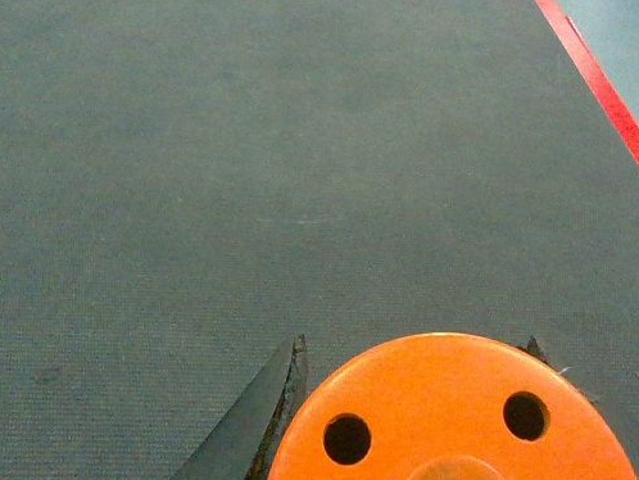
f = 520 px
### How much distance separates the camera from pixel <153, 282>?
Around 30.4 cm.

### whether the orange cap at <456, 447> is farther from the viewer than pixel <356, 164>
No.

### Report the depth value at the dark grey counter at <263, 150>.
Around 39.6 cm.

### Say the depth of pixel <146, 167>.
Around 37.6 cm.

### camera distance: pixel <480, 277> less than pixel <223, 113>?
Yes.

